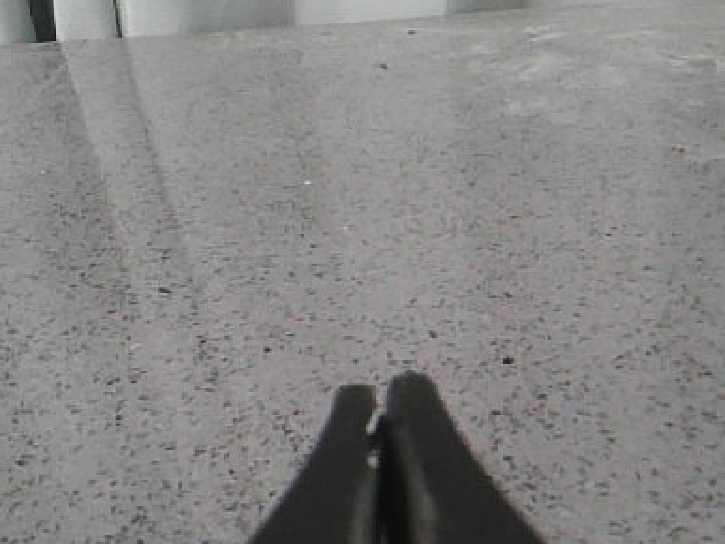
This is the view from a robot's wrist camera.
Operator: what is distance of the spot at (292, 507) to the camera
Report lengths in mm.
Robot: around 85 mm
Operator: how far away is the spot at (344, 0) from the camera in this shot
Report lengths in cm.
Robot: around 64.4 cm
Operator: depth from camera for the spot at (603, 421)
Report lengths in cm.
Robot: around 25.2 cm
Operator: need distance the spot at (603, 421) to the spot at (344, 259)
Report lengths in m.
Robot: around 0.122 m
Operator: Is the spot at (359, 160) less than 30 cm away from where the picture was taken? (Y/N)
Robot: N
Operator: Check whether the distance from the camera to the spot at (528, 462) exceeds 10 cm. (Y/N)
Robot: Y
